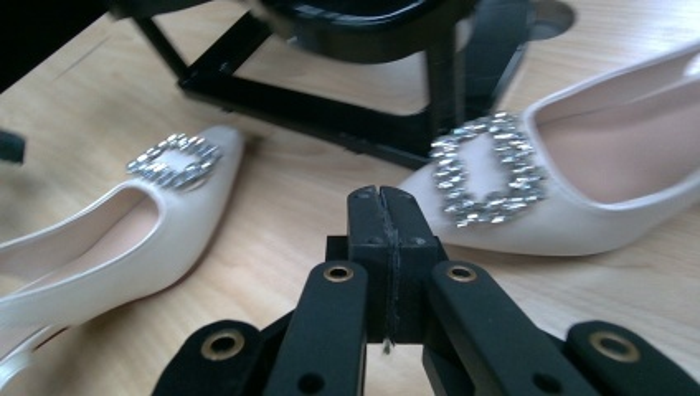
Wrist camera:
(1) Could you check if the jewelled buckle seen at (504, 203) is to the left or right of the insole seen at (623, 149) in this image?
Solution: left
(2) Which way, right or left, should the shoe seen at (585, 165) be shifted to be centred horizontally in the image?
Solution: left
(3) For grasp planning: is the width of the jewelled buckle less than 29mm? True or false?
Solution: false
